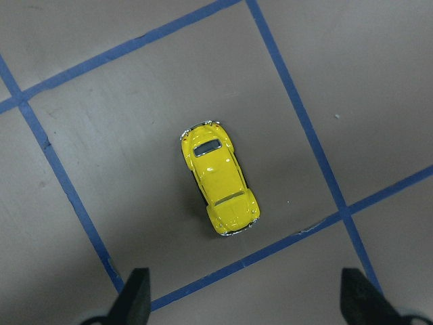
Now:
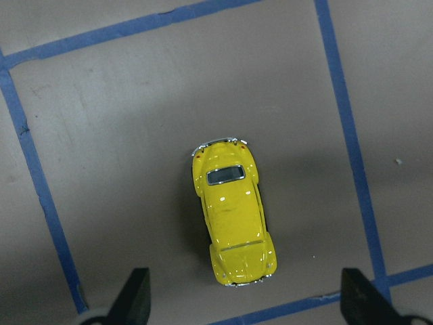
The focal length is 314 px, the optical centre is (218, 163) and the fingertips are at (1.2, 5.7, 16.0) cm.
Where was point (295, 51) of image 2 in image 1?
[244, 47]
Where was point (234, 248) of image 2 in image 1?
[224, 201]
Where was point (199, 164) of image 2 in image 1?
[187, 145]
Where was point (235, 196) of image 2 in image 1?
[217, 162]
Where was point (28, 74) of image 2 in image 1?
[43, 101]
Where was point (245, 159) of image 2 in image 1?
[220, 134]
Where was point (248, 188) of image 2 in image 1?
[227, 156]
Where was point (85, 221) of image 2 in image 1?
[106, 206]
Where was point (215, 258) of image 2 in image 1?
[212, 214]
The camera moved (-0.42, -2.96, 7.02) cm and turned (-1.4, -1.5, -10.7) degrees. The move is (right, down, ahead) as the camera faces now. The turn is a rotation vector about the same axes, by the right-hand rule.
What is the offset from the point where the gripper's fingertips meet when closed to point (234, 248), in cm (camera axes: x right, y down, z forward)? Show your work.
Match in image 1: (224, 201)
Lens distortion: small
Corrected for the turn = (224, 201) rotated by (1.4, 1.5, 10.7) degrees = (226, 195)
Disparity in y = 195 - 248 = -53 px
Pixels from centre = 195 - 163 = 32 px
Depth = (focal length × move down - pixels from centre × move ahead) / disparity = (314 × (-2.96) - 32 × 7.02) / (-53) = (-929.44 - 224.64) / (-53) = -1154.08 / (-53) = 21.8 cm
Right of the camera = (x - centre x) × depth / focal length = (234 - 218) × 21.8 / 314 = 1.1 cm
Down from the camera = (y - centre y) × depth / focal length = (248 - 163) × 21.8 / 314 = 5.9 cm
Offset = (right, down, depth) - fingertips = (1.1, 5.9, 21.8) - (1.2, 5.7, 16.0) = (-0.1, 0.2, 5.8) cm
Is that point where the fingertips would close? no
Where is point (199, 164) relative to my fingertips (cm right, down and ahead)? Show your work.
Match in image 1: (187, 145)
Lens distortion: small
Corrected for the turn = (187, 145) rotated by (1.4, 1.5, 10.7) degrees = (200, 133)
Disparity in y = 133 - 164 = -31 px
Pixels from centre = 133 - 163 = -30 px
Depth = (focal length × move down - pixels from centre × move ahead) / disparity = (314 × (-2.96) - (-30) × 7.02) / (-31) = (-929.44 - (-210.6)) / (-31) = -718.84 / (-31) = 23.2 cm
Right of the camera = (x - centre x) × depth / focal length = (199 - 218) × 23.2 / 314 = -1.4 cm
Down from the camera = (y - centre y) × depth / focal length = (164 - 163) × 23.2 / 314 = 0.1 cm
Offset = (right, down, depth) - fingertips = (-1.4, 0.1, 23.2) - (1.2, 5.7, 16.0) = (-2.6, -5.6, 7.2) cm
Is that point where the fingertips would close? no
